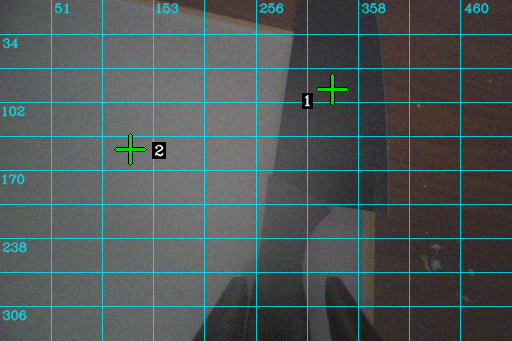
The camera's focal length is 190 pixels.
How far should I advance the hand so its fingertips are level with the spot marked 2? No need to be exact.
approximately 0.04 metres
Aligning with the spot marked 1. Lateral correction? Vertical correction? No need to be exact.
0.04 metres to the right, then 0.08 metres up
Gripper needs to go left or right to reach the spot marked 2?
left
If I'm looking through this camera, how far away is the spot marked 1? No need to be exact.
approximately 0.13 metres
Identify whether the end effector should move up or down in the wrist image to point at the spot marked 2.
up
